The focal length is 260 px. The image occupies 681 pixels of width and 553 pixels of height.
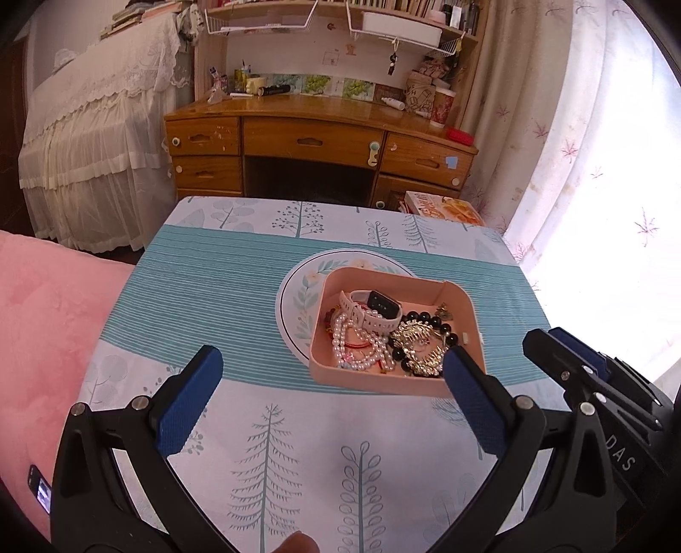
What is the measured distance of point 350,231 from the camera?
1.364 feet

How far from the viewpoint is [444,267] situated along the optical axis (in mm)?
384

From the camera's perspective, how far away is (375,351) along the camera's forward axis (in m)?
0.265

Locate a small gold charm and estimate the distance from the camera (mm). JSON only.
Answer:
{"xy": [443, 311], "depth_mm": 303}

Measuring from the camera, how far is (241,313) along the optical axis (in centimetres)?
28.5

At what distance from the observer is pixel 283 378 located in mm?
238

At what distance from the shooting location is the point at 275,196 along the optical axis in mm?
1004

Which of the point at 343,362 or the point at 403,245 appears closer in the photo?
the point at 343,362

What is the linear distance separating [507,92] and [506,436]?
39.71 inches

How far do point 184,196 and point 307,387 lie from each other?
1046 millimetres

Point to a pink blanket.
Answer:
(47, 319)

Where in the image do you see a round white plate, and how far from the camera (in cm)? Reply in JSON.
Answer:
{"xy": [298, 294], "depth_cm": 31.6}

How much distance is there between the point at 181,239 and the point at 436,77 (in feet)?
4.031

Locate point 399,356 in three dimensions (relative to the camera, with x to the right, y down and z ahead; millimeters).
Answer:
(68, 93, 256)

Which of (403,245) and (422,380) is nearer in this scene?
(422,380)

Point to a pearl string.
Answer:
[362, 349]

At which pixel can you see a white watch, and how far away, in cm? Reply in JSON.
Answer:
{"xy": [373, 315], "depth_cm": 26.4}

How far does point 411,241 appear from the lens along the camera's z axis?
0.416m

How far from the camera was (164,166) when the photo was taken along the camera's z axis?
895mm

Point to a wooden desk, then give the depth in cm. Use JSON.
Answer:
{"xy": [315, 141], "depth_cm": 80.0}

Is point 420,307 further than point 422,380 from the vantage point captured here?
Yes

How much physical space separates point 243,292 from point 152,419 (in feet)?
0.843

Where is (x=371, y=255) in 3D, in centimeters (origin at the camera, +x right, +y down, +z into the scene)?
(5.5, -1.8, 38.3)
